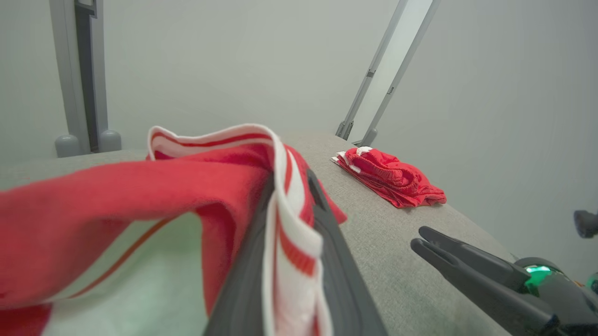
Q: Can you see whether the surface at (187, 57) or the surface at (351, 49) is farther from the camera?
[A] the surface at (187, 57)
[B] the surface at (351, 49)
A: B
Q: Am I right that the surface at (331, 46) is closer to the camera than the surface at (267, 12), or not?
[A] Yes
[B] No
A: B
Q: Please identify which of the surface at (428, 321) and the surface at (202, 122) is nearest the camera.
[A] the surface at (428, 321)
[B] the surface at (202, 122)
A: A
